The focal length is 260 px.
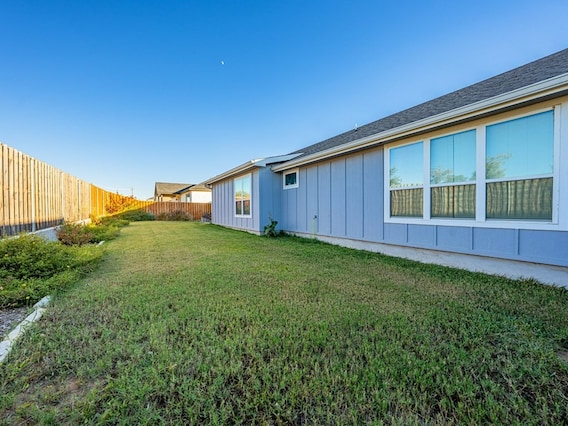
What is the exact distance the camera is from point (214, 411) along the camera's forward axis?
1431 millimetres

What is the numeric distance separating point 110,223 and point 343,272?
1199 cm

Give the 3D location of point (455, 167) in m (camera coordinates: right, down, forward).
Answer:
(3.14, -0.84, 4.90)

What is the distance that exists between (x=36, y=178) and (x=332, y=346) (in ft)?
25.7

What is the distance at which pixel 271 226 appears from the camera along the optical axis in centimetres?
955

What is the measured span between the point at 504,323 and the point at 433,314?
604mm

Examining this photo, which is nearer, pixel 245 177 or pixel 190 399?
pixel 190 399

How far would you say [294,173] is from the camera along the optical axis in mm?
9452

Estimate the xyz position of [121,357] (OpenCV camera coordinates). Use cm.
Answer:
(-125, 111, 191)

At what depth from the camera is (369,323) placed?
257 cm

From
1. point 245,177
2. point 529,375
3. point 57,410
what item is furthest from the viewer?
point 245,177

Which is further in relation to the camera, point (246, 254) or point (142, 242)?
point (142, 242)

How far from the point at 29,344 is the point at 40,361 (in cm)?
32

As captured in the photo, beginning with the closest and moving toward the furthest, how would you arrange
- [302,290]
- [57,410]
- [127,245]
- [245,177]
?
[57,410] → [302,290] → [127,245] → [245,177]

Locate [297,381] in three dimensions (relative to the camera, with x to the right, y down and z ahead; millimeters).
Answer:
(83, 1097, 1679)

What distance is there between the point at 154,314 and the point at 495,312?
3704 millimetres

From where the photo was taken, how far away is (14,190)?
4.94 meters

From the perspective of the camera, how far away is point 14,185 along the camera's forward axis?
16.3ft

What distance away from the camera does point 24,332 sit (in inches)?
85.6

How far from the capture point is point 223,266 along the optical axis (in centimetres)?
483

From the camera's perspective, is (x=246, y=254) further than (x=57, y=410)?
Yes

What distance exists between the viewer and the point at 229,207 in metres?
13.2

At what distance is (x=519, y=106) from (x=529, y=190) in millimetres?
1263
